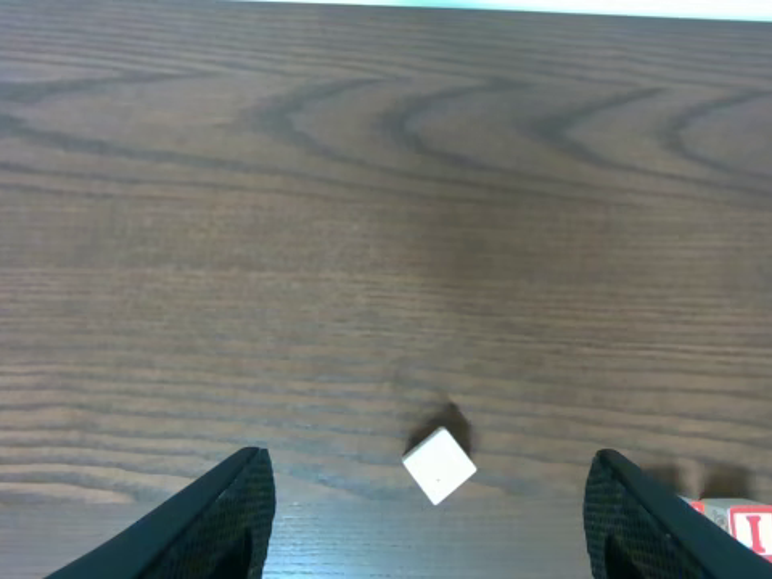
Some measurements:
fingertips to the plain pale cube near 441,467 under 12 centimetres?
no
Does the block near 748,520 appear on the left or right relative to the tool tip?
right
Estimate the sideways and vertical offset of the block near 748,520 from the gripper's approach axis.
right 0.184 metres / down 0.174 metres
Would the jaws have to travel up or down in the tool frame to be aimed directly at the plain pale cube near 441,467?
down
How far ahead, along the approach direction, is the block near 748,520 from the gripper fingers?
0.136 metres
